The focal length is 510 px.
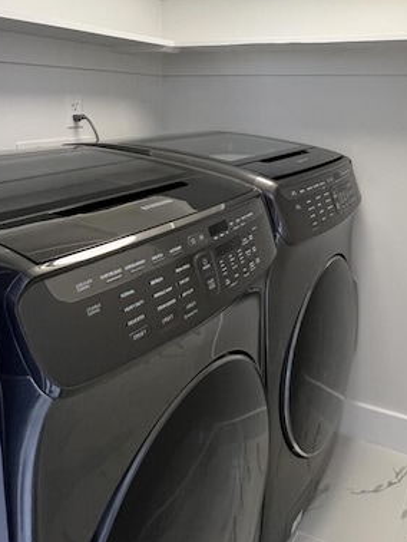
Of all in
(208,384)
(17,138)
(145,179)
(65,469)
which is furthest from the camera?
(17,138)

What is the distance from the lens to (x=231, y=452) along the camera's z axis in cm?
110

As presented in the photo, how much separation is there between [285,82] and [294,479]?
1389mm

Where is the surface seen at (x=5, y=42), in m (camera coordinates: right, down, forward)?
(-0.62, -0.73, 1.65)

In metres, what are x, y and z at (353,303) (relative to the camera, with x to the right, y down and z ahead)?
(0.55, 0.11, 1.85)

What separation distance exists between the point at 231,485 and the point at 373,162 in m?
1.26

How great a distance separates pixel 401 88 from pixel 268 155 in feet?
2.03

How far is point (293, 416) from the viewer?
149 cm

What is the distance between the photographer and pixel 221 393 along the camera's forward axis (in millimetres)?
1029

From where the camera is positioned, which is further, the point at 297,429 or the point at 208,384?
the point at 297,429

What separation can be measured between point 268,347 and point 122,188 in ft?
1.65

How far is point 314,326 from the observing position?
1.53 metres

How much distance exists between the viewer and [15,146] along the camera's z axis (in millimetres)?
1773

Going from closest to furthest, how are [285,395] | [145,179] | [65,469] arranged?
[65,469]
[145,179]
[285,395]

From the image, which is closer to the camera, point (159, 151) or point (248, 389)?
point (248, 389)

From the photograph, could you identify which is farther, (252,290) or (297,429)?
(297,429)

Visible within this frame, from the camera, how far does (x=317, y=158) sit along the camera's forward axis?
1.68m

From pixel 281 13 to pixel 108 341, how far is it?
164 cm

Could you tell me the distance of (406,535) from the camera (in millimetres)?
1794

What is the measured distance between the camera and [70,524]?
30.4 inches

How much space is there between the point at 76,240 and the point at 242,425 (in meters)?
0.54

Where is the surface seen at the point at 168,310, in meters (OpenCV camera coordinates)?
(-0.05, 0.05, 0.84)

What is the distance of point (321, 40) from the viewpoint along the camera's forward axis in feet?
4.91
